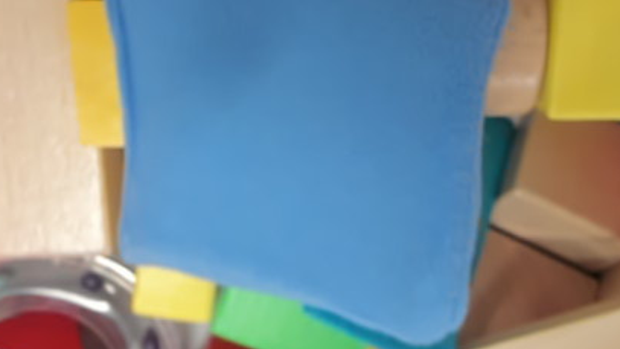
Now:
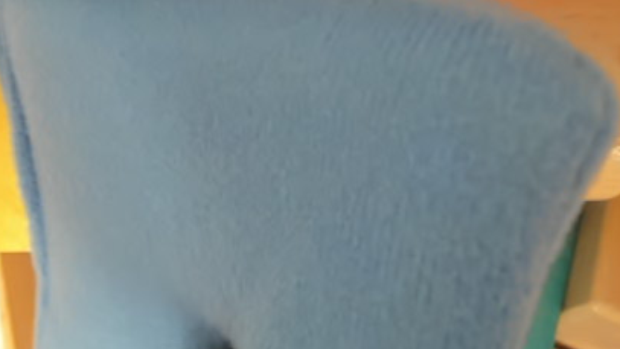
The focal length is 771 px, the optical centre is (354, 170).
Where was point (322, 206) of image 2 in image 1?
[331, 77]
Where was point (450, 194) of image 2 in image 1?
[399, 64]
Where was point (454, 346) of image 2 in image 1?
[401, 144]
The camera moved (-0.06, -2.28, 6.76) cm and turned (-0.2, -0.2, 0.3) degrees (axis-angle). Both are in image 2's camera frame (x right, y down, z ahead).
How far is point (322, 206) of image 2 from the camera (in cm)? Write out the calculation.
Same point in image 1: (331, 77)
Lens distortion: small
Corrected for the turn = (331, 77) rotated by (0.2, 0.2, -0.3) degrees = (333, 74)
Disparity in y = 74 - 206 = -132 px
Pixels from centre = 74 - 170 = -96 px
Depth = (focal length × move down - pixels from centre × move ahead) / disparity = (771 × (-2.28) - (-96) × 6.76) / (-132) = (-1757.88 - (-648.96)) / (-132) = -1108.92 / (-132) = 8.4 cm
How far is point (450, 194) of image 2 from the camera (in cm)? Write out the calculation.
Same point in image 1: (399, 64)
Lens distortion: small
Corrected for the turn = (399, 64) rotated by (0.2, 0.2, -0.3) degrees = (401, 61)
Disparity in y = 61 - 194 = -133 px
Pixels from centre = 61 - 170 = -109 px
Depth = (focal length × move down - pixels from centre × move ahead) / disparity = (771 × (-2.28) - (-109) × 6.76) / (-133) = (-1757.88 - (-736.84)) / (-133) = -1021.04 / (-133) = 7.7 cm
